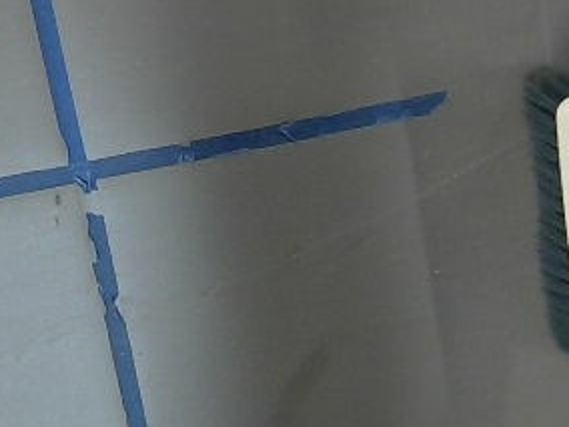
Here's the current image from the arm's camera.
| dist the surface at column 65, row 425 to the surface at column 45, row 333 | 5 centimeters. |
| the surface at column 65, row 425 observed depth | 50 centimeters. |
| the surface at column 535, row 183 distance from the surface at column 369, row 359 | 13 centimeters. |
| the surface at column 543, row 391 distance from lens | 52 centimeters. |
